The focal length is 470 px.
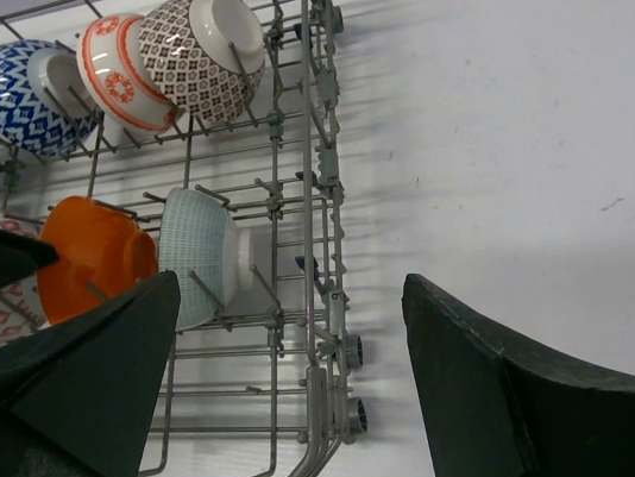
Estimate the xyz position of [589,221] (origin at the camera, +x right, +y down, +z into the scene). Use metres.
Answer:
(0.212, -0.013, 0.368)

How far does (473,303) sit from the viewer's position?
36.9 cm

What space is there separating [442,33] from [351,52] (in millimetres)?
92

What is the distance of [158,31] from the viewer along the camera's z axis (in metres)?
0.37

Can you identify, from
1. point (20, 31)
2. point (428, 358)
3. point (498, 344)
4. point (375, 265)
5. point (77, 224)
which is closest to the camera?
point (498, 344)

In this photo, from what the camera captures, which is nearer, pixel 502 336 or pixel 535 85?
pixel 502 336

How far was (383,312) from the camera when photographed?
38.4 cm

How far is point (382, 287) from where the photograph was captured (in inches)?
15.39

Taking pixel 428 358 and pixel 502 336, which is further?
pixel 428 358

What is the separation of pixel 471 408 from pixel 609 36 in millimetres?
456

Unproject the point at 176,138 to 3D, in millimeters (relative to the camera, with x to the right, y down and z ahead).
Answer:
(-139, -99, 454)

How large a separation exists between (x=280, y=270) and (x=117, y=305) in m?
0.30

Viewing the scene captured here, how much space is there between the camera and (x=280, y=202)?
40.1 cm

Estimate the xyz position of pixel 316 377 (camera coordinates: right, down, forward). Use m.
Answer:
(0.000, 0.068, 0.231)

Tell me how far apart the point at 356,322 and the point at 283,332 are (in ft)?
0.20

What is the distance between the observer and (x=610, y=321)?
34.1 centimetres

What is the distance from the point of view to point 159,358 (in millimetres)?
130

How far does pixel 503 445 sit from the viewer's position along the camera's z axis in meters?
0.07

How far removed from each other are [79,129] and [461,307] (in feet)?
1.47

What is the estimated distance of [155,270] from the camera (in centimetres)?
38.1

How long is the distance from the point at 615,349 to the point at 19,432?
37.3cm

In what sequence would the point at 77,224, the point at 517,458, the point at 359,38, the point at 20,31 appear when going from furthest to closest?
1. the point at 20,31
2. the point at 359,38
3. the point at 77,224
4. the point at 517,458

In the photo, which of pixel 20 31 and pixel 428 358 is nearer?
pixel 428 358
